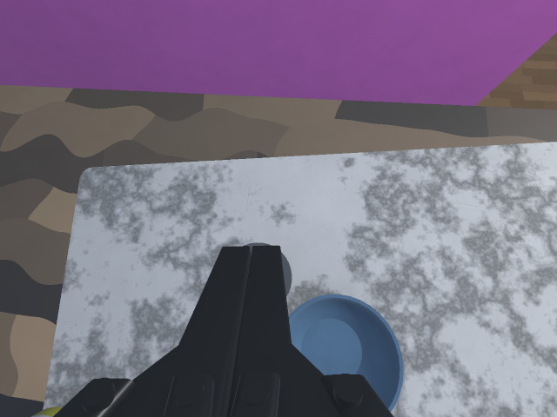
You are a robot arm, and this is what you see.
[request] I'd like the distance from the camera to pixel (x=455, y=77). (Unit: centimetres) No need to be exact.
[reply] Maybe 56 cm.
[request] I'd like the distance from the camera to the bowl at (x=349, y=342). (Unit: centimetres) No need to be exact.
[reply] Maybe 25 cm.
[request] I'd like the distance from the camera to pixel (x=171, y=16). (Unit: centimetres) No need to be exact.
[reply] Maybe 47 cm.
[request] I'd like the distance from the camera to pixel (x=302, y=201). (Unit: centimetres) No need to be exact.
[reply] Maybe 29 cm.
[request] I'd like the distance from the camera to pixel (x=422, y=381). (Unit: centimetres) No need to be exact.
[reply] Maybe 24 cm.
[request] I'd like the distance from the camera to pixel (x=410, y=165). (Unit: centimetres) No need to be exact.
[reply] Maybe 30 cm.
